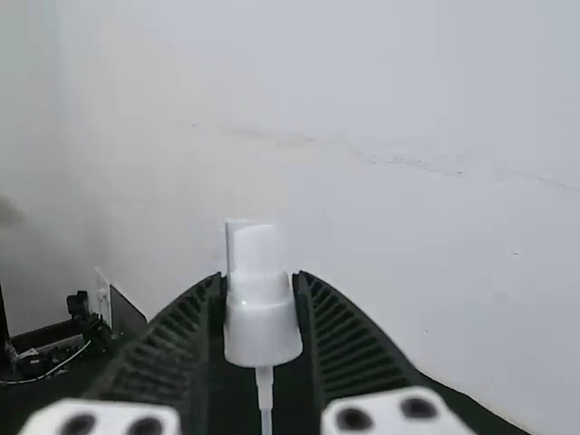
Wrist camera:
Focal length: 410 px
The z-distance from the camera to pixel x=171, y=30 is 816 mm.
Looking at pixel x=455, y=226 and pixel x=178, y=51, the one further back is pixel x=178, y=51.
Ranking pixel x=144, y=304 and pixel x=59, y=102 by depth, the farther comes out as pixel x=59, y=102.
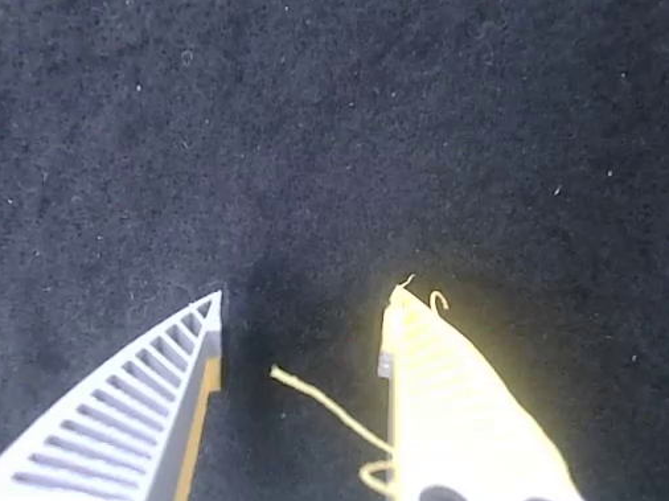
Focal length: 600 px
The z-distance from the camera to pixel x=66, y=267 is 139 mm.
